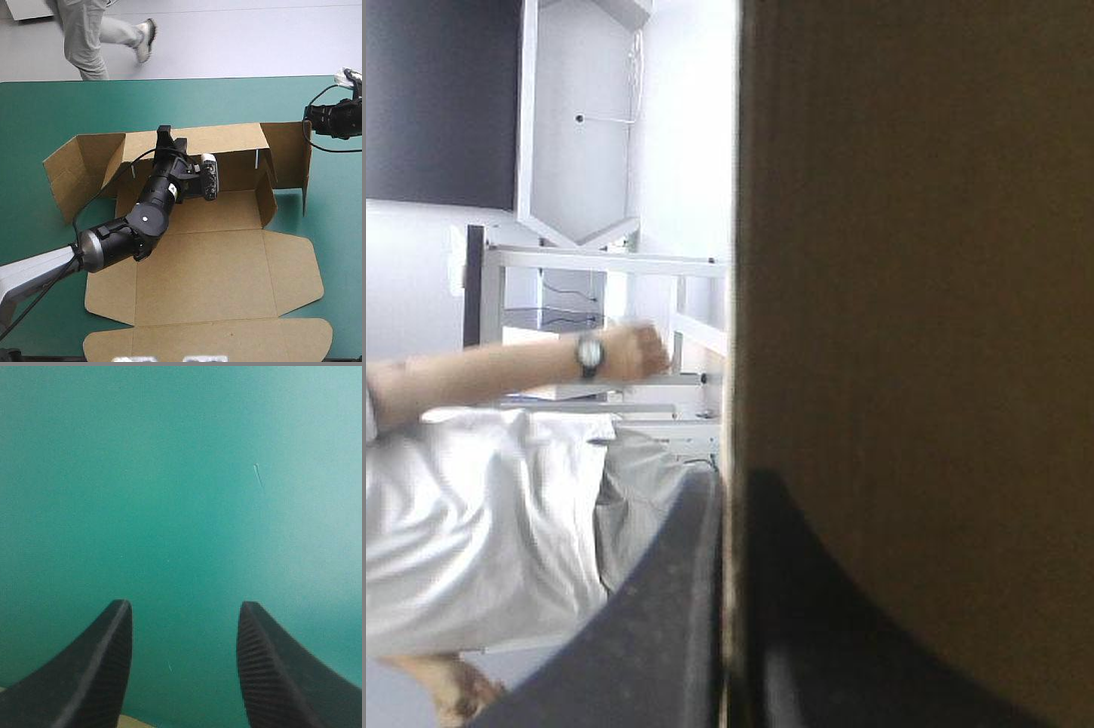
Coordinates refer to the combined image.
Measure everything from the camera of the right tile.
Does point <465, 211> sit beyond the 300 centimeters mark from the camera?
yes
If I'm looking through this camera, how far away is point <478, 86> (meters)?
4.619 meters
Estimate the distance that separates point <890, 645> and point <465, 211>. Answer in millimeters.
5018 millimeters
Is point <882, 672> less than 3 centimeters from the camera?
no
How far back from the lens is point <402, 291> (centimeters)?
465.9 centimeters
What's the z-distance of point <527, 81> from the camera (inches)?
182.9 inches
